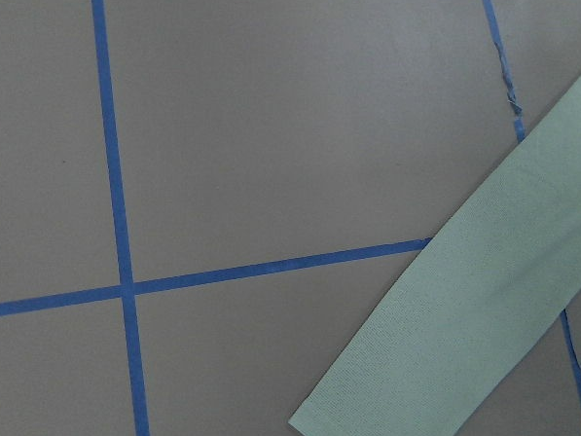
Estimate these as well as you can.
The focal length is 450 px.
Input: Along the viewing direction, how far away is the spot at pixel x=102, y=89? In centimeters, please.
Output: 39.7
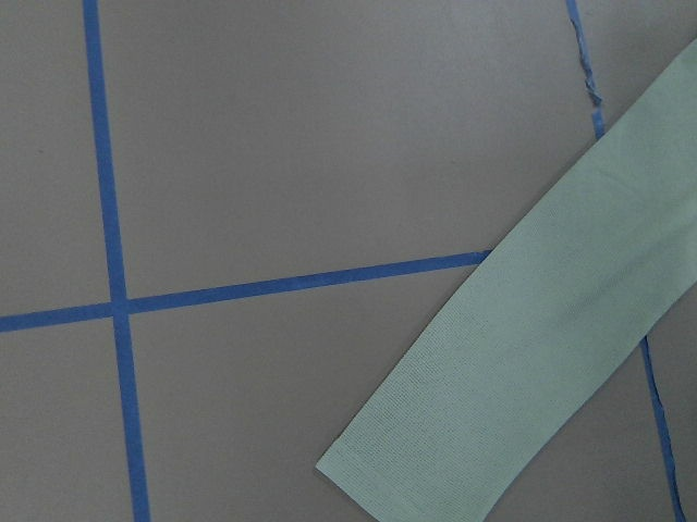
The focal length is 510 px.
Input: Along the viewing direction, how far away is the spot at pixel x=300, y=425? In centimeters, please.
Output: 35.4
